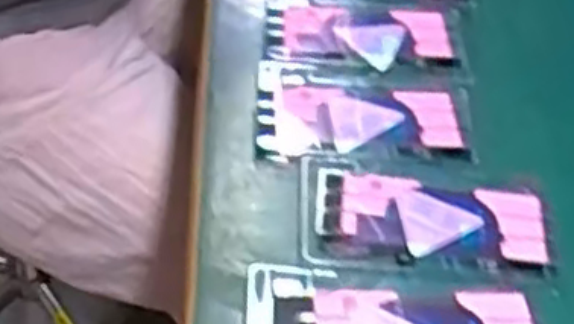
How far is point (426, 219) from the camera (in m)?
0.496
